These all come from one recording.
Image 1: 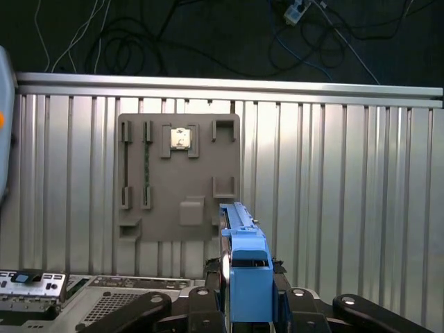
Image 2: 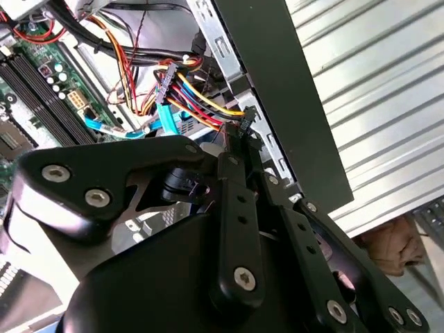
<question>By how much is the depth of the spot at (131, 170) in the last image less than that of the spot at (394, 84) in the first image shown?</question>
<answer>122.7cm</answer>
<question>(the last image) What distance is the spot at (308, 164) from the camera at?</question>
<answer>Approximately 20.2cm</answer>
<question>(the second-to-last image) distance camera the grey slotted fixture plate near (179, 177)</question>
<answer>Approximately 46.7cm</answer>
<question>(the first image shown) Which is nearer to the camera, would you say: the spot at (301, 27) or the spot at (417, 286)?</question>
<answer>The spot at (417, 286)</answer>
